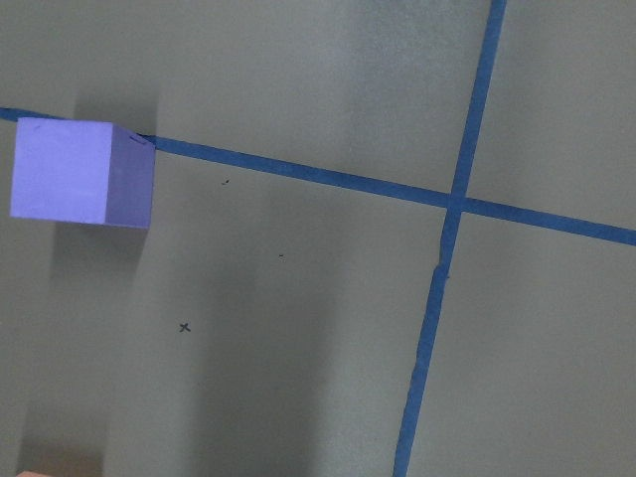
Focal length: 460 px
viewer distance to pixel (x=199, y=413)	13 in.
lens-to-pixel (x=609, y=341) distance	12 in.
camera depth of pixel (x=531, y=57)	12 in.
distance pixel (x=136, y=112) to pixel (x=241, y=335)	7 in.
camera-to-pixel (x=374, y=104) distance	13 in.
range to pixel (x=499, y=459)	12 in.
